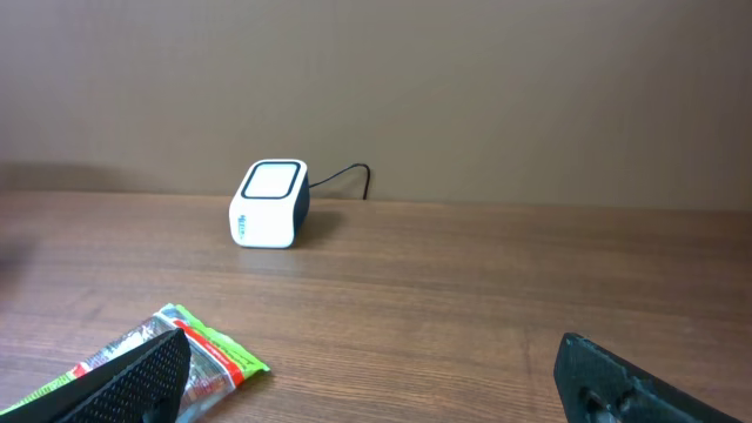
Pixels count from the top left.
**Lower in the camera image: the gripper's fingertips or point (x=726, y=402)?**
Point (x=726, y=402) is lower in the camera image.

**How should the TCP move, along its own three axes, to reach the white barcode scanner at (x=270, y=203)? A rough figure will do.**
Shift 135 millimetres left, 128 millimetres down and 383 millimetres forward.

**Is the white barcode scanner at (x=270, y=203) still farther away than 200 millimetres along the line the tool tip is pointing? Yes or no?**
Yes

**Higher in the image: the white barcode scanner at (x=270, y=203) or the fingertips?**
The white barcode scanner at (x=270, y=203) is higher in the image.

